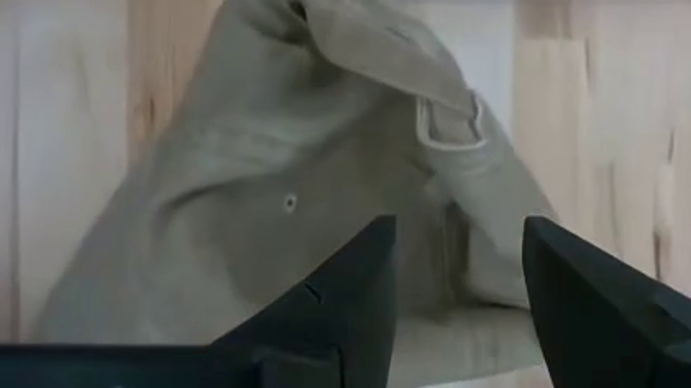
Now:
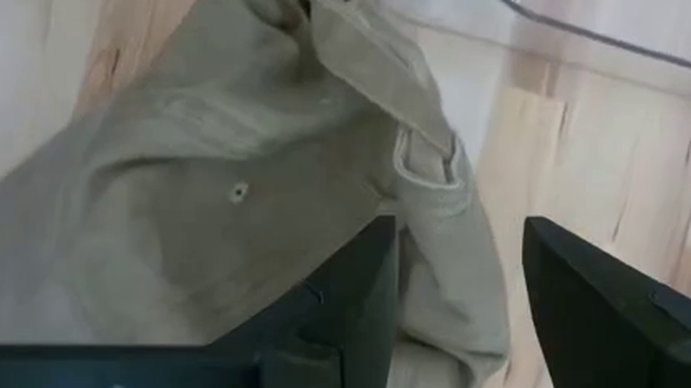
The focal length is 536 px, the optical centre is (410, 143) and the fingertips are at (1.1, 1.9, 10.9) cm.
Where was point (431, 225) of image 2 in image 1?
[467, 187]
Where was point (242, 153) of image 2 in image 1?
[281, 165]
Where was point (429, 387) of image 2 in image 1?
[510, 345]
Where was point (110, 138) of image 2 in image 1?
[161, 181]
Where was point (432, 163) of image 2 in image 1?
[458, 127]
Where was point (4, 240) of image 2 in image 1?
[98, 288]
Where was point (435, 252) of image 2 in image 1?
[479, 212]
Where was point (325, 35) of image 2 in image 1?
[325, 34]
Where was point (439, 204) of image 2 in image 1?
[469, 165]
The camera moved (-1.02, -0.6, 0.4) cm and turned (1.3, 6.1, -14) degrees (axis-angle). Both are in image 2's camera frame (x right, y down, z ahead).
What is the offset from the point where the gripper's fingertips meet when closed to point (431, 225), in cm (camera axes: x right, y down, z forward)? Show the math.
In image 1: (467, 187)
Lens distortion: small
Without the rotation = (467, 187) rotated by (-1.3, -6.1, 14) degrees = (397, 204)
Parallax in x = 397 − 431 = -34 px
Pixels from centre = 397 − 410 = -13 px
Depth = (focal length × move right − pixels from centre × move ahead) / parallax = (536 × (-1.02) − (-13) × 0.4) / (-34) = (-546.72 − (-5.2)) / (-34) = -541.52 / (-34) = 15.9 cm
Right of the camera = (x − centre x) × depth / focal length = (431 − 410) × 15.9 / 536 = 0.6 cm
Down from the camera = (y − centre y) × depth / focal length = (225 − 143) × 15.9 / 536 = 2.4 cm
From the fingertips = (right, down, depth) − fingertips = (0.6, 2.4, 15.9) − (1.1, 1.9, 10.9) = (-0.5, 0.5, 5.0) cm
Would the fingertips close on that exact spot? no
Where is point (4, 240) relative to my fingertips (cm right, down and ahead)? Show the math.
In image 1: (98, 288)
Lens distortion: small, but the point shifts too little to triangulate reliably
Depth by eye ≈ 19.3 cm
Right of the camera ≈ -14.8 cm
Down from the camera ≈ 3.5 cm
From the fingertips = (right, down, depth) − fingertips = (-14.8, 3.5, 19.3) − (1.1, 1.9, 10.9) = (-15.9, 1.6, 8.4) cm
Would the fingertips close on that exact spot? no
